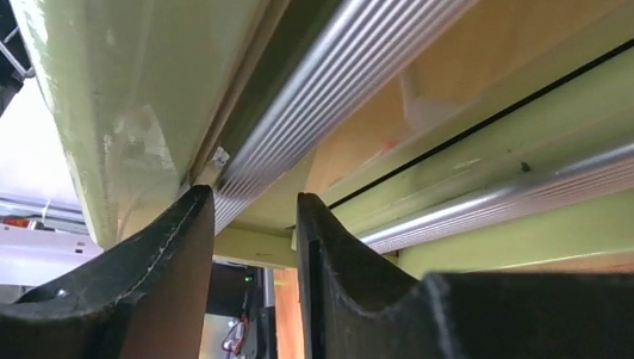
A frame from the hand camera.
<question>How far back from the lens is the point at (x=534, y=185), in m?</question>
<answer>0.131</answer>
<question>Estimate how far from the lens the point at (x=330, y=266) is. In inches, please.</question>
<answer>3.4</answer>
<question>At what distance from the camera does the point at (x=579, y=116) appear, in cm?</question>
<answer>11.7</answer>
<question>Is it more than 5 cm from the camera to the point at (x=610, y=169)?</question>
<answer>Yes</answer>
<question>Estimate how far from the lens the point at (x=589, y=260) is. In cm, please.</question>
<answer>18.1</answer>
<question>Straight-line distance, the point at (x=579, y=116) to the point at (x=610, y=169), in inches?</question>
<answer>0.5</answer>
